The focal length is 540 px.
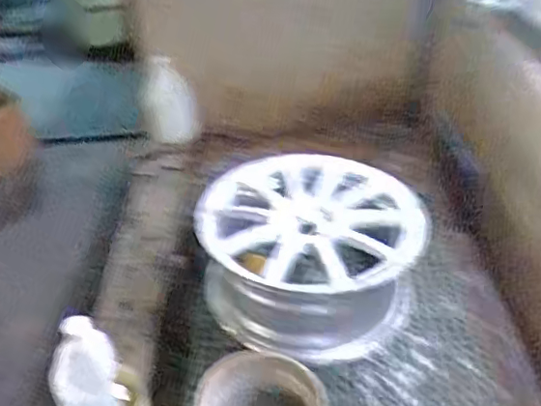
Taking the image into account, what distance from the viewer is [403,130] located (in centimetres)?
173.7

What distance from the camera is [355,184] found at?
139.5 cm

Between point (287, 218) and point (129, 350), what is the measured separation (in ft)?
1.530

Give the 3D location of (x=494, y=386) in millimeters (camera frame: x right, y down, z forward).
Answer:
(459, 377, 1145)

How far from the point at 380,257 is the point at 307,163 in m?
0.440

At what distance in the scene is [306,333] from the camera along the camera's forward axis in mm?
1122

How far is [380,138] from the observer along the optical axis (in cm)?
188.0

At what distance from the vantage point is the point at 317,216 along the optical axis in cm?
129.5

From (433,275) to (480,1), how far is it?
0.762m

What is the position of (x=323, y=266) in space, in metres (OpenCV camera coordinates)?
(0.116, 0.141, 1.215)

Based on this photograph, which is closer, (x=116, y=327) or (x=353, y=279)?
(x=353, y=279)

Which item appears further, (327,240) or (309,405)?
(327,240)

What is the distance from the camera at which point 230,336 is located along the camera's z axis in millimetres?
1229

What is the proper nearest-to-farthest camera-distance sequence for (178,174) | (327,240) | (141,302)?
(327,240) < (141,302) < (178,174)

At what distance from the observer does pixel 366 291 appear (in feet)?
3.427

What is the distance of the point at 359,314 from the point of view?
3.472ft

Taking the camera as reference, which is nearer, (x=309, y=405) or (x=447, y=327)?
(x=309, y=405)

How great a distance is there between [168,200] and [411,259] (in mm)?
932

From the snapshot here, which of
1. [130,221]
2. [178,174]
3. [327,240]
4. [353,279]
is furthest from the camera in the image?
[178,174]

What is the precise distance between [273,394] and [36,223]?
3.967 feet

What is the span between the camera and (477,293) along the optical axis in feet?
4.471

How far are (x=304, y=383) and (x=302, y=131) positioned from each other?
1.485 metres

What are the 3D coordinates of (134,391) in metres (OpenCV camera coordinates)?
(-0.287, 0.397, 1.136)
